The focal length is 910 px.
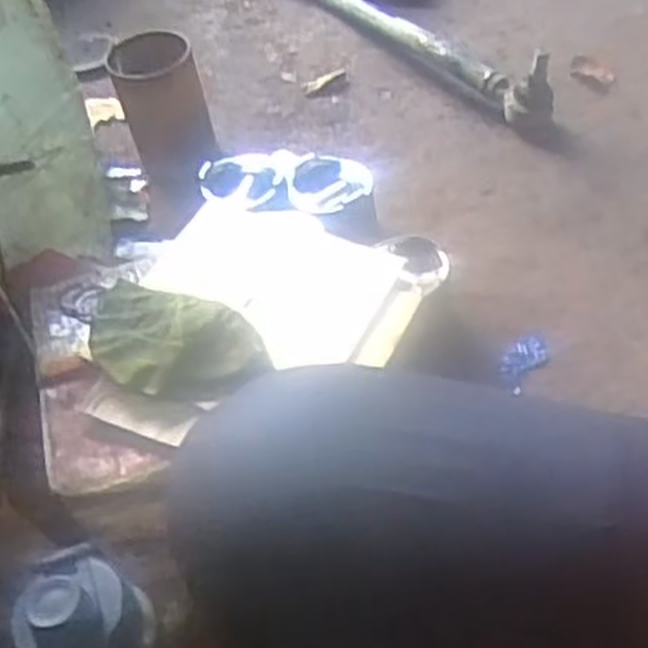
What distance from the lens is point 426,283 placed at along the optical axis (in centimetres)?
89.3

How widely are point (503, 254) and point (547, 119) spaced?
226mm

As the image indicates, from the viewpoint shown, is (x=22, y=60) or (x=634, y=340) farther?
(x=22, y=60)

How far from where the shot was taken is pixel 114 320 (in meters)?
0.74

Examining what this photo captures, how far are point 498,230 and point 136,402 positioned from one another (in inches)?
18.84

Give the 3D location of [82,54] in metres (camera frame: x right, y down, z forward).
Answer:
(-0.354, -0.400, 1.365)

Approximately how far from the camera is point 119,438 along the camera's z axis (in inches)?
27.38

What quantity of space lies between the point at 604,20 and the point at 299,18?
0.47 m

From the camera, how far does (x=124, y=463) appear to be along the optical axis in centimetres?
68.8

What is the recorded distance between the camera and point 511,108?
1106 millimetres

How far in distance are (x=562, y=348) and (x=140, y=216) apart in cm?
54.6

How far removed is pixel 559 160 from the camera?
1069mm

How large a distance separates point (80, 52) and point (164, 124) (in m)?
0.31

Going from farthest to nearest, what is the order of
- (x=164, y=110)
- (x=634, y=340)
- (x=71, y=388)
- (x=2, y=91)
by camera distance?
(x=164, y=110) → (x=2, y=91) → (x=634, y=340) → (x=71, y=388)

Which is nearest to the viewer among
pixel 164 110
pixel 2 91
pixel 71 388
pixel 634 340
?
pixel 71 388

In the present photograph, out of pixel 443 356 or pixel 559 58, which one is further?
pixel 559 58

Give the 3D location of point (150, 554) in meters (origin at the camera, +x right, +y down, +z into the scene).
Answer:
(-0.139, 0.185, 0.757)

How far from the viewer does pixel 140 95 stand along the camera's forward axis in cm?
110.2

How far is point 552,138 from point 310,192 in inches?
12.40

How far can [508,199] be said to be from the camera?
3.399 ft

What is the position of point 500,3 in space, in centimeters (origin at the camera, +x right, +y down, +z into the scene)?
(26.8, -48.6, 133.7)

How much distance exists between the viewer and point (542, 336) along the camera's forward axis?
2.960 ft

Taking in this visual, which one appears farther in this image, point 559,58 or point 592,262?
point 559,58
